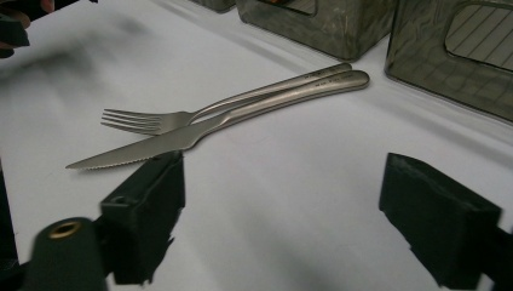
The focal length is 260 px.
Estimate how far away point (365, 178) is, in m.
0.146
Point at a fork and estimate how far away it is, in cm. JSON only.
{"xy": [144, 124], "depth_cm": 20.6}
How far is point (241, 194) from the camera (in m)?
0.157
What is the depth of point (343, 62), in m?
0.211
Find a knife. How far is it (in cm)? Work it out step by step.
Position in the image: (180, 138)
Edges: (95, 168), (367, 75)
Span in pixels = sqrt((367 - 95)^2 + (168 - 75)^2) = 287 px
Physical span ≈ 20.8 cm
Depth = focal length * physical span / span in pixels = 260 * 20.8 / 287 = 18.8 cm
